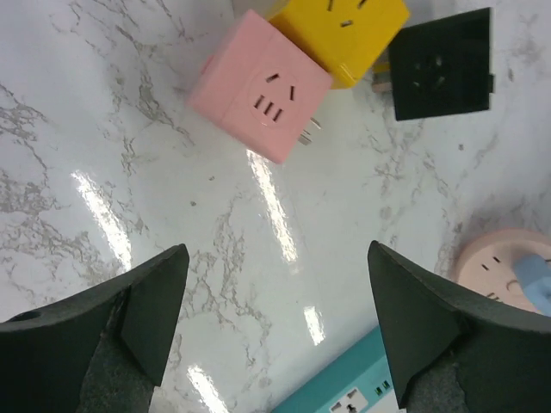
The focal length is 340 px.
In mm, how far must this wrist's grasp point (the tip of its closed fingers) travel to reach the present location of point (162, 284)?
52

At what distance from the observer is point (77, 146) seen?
8.19 inches

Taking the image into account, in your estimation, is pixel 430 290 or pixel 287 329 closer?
pixel 430 290

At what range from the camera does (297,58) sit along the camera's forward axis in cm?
18.0

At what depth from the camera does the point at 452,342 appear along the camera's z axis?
75 mm

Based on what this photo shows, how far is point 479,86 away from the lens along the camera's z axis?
0.206 m

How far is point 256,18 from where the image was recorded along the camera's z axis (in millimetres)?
167

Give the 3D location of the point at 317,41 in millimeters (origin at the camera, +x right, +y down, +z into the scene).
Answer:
(20, -90, 181)

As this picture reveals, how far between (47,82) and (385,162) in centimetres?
24.7

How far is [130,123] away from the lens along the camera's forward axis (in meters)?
0.214

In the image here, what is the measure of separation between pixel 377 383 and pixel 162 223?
25.5cm

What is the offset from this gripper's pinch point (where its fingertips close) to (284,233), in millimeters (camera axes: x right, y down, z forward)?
(5, 2, 127)

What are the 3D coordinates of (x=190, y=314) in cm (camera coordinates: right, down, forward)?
(-7.2, 8.5, 26.9)

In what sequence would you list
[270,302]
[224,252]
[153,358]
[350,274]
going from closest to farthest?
[153,358] < [224,252] < [270,302] < [350,274]

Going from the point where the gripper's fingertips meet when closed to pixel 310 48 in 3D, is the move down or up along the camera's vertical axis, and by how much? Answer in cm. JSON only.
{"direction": "up", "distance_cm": 10.6}

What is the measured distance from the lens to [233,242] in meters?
0.263

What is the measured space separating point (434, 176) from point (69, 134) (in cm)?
29.5

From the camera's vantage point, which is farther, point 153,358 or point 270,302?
point 270,302

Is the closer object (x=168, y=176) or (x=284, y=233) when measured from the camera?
(x=168, y=176)

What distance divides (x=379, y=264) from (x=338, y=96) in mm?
167

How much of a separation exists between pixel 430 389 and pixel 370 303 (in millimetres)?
258

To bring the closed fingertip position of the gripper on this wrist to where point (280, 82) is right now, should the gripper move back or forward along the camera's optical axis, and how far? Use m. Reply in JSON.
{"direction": "forward", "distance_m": 0.031}

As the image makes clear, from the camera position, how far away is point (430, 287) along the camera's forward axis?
9.2 centimetres

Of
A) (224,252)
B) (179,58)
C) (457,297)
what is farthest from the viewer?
(224,252)

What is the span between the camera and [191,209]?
245mm

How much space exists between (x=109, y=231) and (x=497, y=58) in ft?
1.157

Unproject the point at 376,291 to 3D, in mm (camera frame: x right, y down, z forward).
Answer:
(38, 33, 133)
